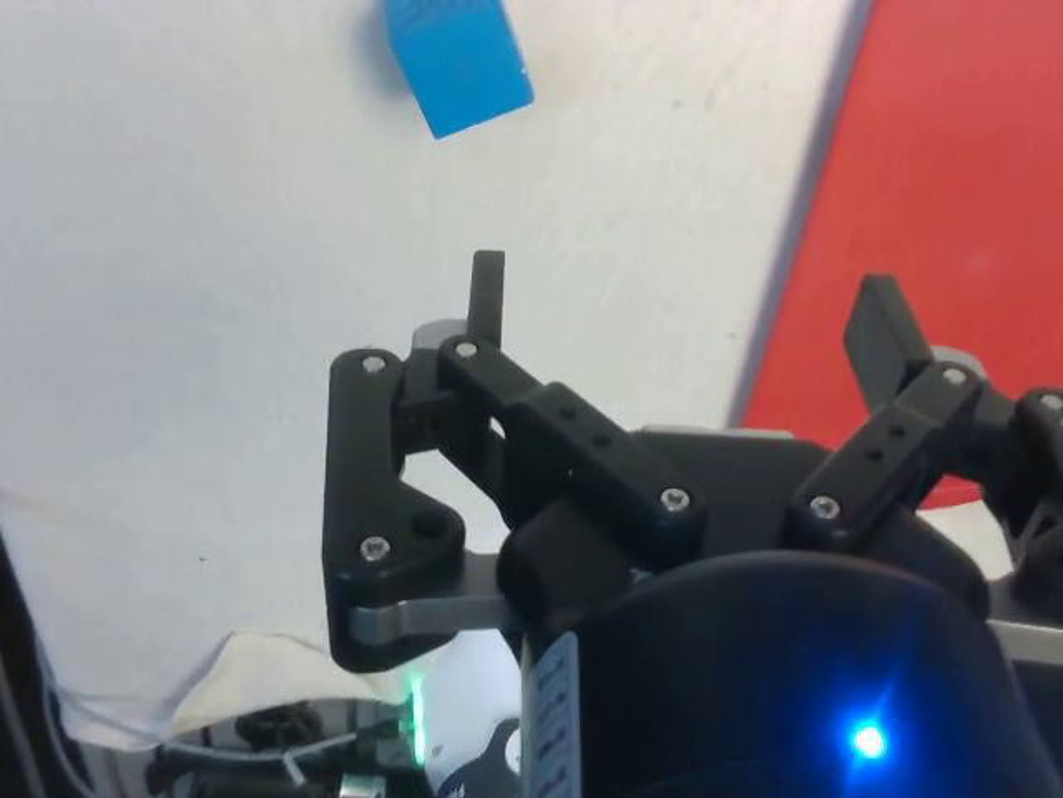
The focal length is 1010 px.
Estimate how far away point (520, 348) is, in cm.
60.4
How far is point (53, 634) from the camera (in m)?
0.737
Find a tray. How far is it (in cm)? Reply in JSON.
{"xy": [964, 200], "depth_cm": 56.5}
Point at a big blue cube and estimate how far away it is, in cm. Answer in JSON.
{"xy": [457, 64], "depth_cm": 42.8}
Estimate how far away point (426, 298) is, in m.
0.572
